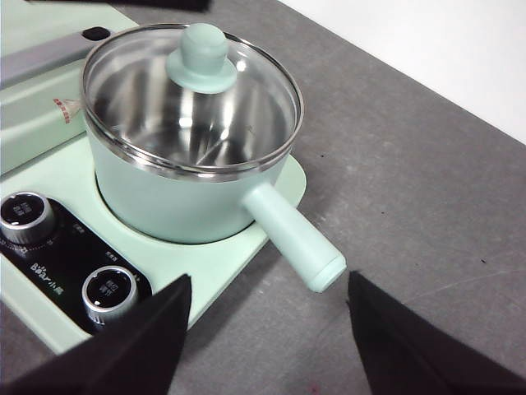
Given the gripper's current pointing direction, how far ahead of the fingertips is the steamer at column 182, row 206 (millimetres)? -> 129 millimetres
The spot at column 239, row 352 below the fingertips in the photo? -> Yes
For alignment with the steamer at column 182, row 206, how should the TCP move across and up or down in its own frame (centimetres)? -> Left 6.0 centimetres / down 2.6 centimetres
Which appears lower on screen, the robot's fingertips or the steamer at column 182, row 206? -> The robot's fingertips
